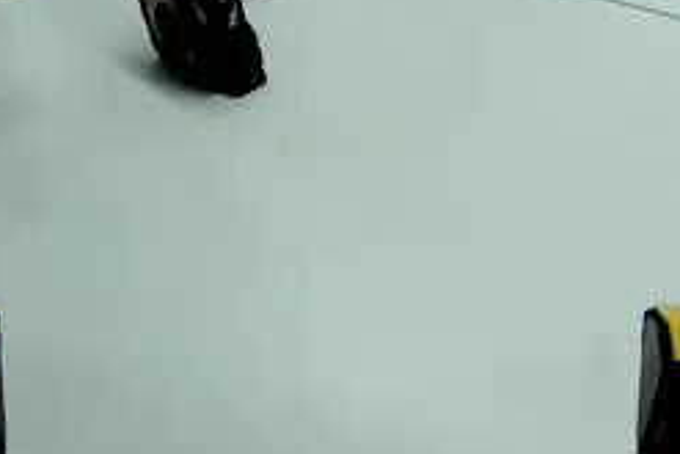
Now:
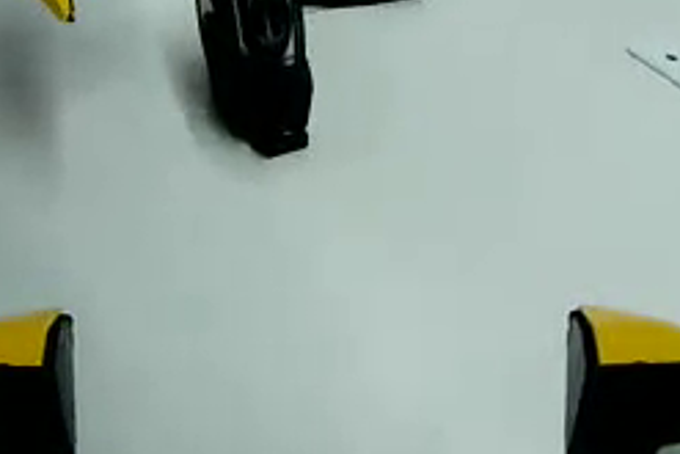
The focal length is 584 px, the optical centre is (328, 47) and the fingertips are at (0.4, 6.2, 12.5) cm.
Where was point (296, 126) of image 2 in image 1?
[254, 69]
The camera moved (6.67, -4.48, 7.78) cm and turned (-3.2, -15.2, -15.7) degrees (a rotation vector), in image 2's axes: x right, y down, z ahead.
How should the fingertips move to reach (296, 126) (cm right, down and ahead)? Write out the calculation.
Match in image 1: (254, 69)
Lens distortion: small
Without the rotation = (254, 69) rotated by (3.2, 15.2, 15.7) degrees = (409, 37)
Disparity in x = 409 − 296 = 113 px
Pixels from centre = 409 − 328 = 81 px
Depth = (focal length × move right − pixels from centre × move ahead) / disparity = (584 × 6.67 − 81 × 7.78) / 113 = (3895.28 − 630.18) / 113 = 3265.1 / 113 = 28.9 cm
Right of the camera = (x − centre x) × depth / focal length = (296 − 328) × 28.9 / 584 = -1.6 cm
Down from the camera = (y − centre y) × depth / focal length = (126 − 47) × 28.9 / 584 = 3.9 cm
From the fingertips = (right, down, depth) − fingertips = (-1.6, 3.9, 28.9) − (0.4, 6.2, 12.5) = (-2.0, -2.3, 16.4) cm
Between the fingers? no
